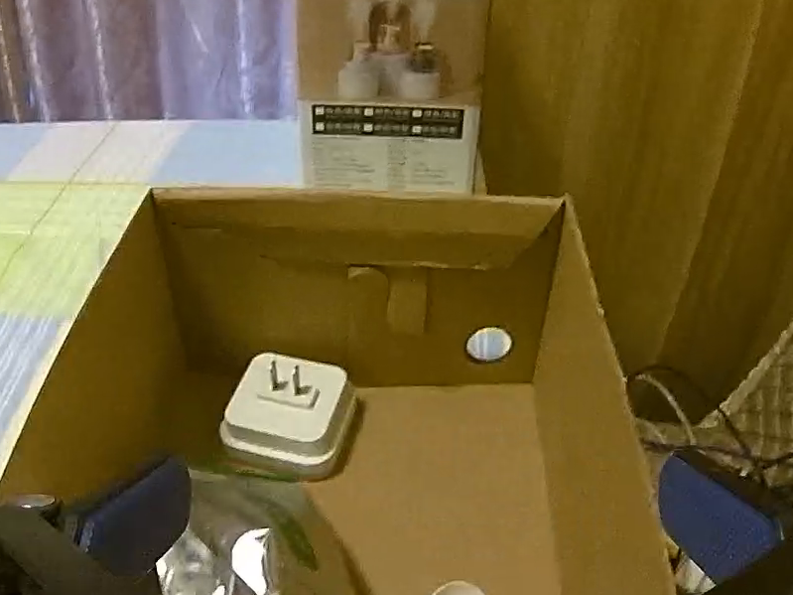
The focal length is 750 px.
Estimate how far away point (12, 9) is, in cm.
136.9
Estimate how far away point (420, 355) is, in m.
0.42
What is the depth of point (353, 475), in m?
0.39
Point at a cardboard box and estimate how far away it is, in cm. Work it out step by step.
Pixel: (389, 19)
Endpoints: (298, 64), (483, 70)
Span in the image = √((483 - 298)² + (70 - 64)²) = 185 px
True span ≈ 13.0 cm
Distance from the camera = focal length × true span / span in the image = 750 × 13.0 / 185 = 52.7 cm
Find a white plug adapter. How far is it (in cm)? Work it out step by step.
Pixel: (290, 413)
Endpoints: (233, 396), (349, 432)
Span in the image = √((349 - 233)² + (432 - 396)²) = 121 px
True span ≈ 6.5 cm
Distance from the camera = focal length × true span / span in the image = 750 × 6.5 / 121 = 40.3 cm
